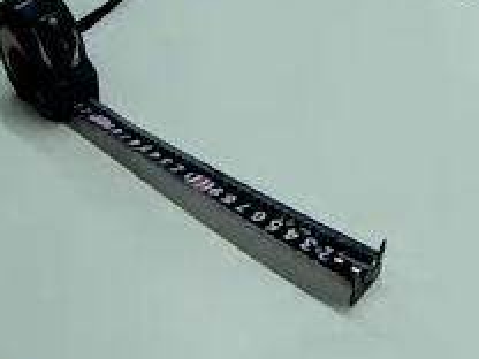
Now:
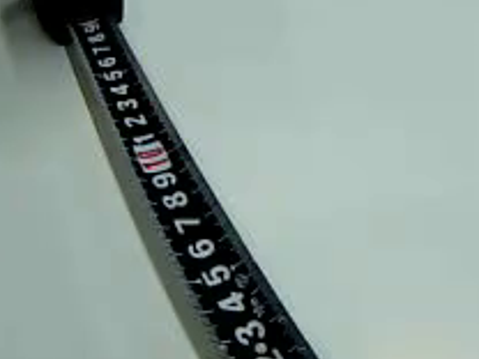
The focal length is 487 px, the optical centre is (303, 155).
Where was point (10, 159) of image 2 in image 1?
[51, 194]
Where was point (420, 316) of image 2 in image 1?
[337, 200]
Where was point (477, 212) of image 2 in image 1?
[353, 146]
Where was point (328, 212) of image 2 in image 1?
[266, 167]
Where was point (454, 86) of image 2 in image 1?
[320, 90]
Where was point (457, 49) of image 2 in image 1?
[316, 71]
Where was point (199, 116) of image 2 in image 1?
[170, 141]
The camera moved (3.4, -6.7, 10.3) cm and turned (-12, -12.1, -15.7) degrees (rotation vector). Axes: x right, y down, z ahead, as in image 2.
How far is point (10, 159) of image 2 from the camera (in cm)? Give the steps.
Same point in image 1: (51, 194)
Lens distortion: too large to triangulate
Depth ≈ 17.0 cm
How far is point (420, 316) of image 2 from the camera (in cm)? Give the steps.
Same point in image 1: (337, 200)
Lens distortion: too large to triangulate
Depth ≈ 14.1 cm
